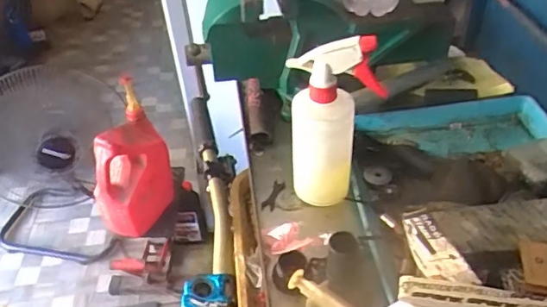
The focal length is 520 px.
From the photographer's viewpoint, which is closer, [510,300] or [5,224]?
[510,300]

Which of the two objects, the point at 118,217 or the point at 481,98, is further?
the point at 118,217

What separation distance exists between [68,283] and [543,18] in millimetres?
1522

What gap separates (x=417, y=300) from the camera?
0.44 metres

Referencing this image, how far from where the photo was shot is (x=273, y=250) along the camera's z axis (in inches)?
22.81

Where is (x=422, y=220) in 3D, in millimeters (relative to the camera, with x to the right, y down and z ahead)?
(129, 58, 456)

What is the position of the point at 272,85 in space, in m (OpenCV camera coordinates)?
(-0.002, -0.106, 0.822)

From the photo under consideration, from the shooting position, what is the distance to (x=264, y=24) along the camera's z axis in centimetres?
75.2

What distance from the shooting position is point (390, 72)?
801 millimetres

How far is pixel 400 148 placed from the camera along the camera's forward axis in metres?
0.72

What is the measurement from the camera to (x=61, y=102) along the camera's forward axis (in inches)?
66.61

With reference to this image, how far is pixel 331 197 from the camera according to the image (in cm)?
65.9

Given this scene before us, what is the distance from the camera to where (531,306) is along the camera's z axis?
0.43 m

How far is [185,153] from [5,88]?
802 mm

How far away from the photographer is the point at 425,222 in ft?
1.49

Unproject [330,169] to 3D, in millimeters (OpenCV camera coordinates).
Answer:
(68, 19, 633)

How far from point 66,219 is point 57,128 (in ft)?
1.37

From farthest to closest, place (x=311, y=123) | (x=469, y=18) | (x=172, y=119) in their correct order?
(x=172, y=119) → (x=469, y=18) → (x=311, y=123)

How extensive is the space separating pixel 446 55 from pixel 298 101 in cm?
36.3

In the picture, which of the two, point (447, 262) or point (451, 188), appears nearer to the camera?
point (447, 262)

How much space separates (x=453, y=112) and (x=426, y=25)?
0.440ft

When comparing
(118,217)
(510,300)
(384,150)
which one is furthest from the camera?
(118,217)

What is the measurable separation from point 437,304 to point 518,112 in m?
0.43
